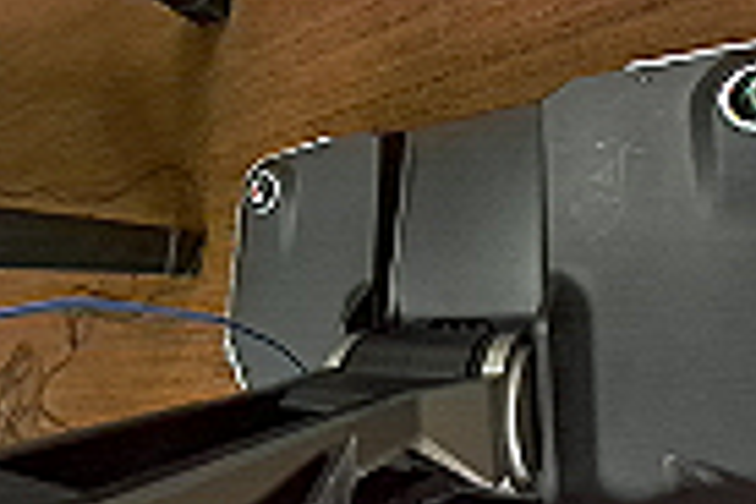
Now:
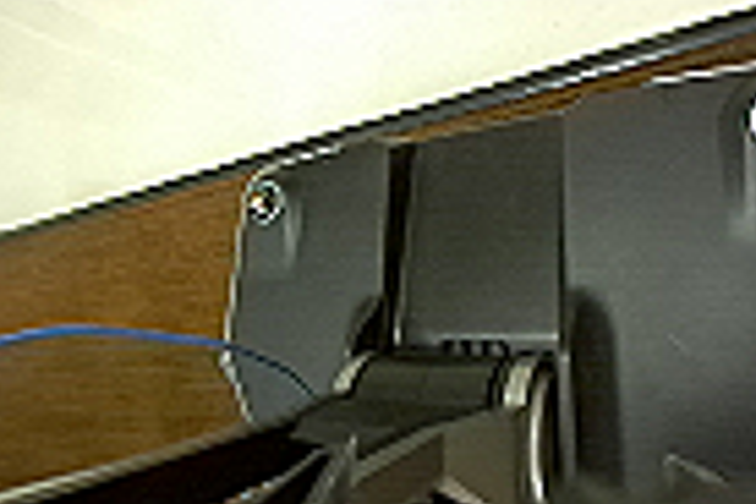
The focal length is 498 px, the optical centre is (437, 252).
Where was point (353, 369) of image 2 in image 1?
[346, 346]
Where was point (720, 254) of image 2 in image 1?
[691, 233]
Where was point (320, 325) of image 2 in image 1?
[315, 309]
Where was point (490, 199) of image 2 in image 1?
[476, 185]
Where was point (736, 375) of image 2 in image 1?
[706, 348]
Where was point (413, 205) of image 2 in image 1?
[403, 192]
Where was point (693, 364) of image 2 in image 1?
[665, 338]
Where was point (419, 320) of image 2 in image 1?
[409, 302]
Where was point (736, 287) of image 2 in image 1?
[707, 264]
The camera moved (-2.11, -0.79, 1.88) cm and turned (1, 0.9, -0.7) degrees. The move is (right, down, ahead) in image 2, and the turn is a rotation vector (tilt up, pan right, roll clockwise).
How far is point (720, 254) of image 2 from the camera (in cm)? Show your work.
Match in image 1: (691, 233)
Lens distortion: small
With the camera's turn undone = (691, 233) rotated by (-1, -0.9, 0.7) degrees = (681, 245)
Parallax in x = 681 - 720 = -39 px
Pixels from centre = 681 - 437 = 244 px
Depth = (focal length · move right - pixels from centre · move ahead) / parallax = (498 · (-2.11) - 244 · 1.88) / (-39) = (-1050.78 - 458.72) / (-39) = -1509.5 / (-39) = 38.7 cm
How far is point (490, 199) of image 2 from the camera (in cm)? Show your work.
Match in image 1: (476, 185)
Lens distortion: small
With the camera's turn undone = (476, 185) rotated by (-1, -0.9, 0.7) degrees = (469, 194)
Parallax in x = 469 - 490 = -21 px
Pixels from centre = 469 - 437 = 32 px
Depth = (focal length · move right - pixels from centre · move ahead) / parallax = (498 · (-2.11) - 32 · 1.88) / (-21) = (-1050.78 - 60.16) / (-21) = -1110.94 / (-21) = 52.9 cm
